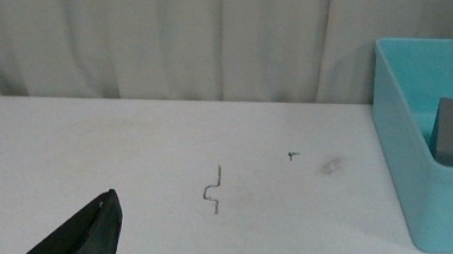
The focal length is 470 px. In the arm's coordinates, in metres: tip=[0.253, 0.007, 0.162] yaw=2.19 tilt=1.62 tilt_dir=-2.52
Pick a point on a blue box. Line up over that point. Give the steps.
Blue box: at (437, 199)
Going straight down, the gripper lands: below the picture
Offset right in the picture: about 0.137 m
Offset up in the picture: about 0.212 m
Picture right, in the arm's axes = (cos(yaw), sin(yaw)) = (cos(2.19), sin(2.19)) = (-0.580, 0.814)
Picture up, in the arm's axes = (-sin(yaw), cos(yaw)) = (-0.814, -0.580)
Move = offset right * picture right + offset up * picture up = 0.137 * (-0.580, 0.814) + 0.212 * (-0.814, -0.580) = (-0.252, -0.011) m
Goal = tip + move = (0.253, 0.007) + (-0.252, -0.011) = (0.001, -0.004) m
Length of the move = sqrt((-0.252)^2 + (-0.011)^2) = 0.252 m
Lined up to begin with (within 0.02 m)? 0.252 >= 0.02, so no
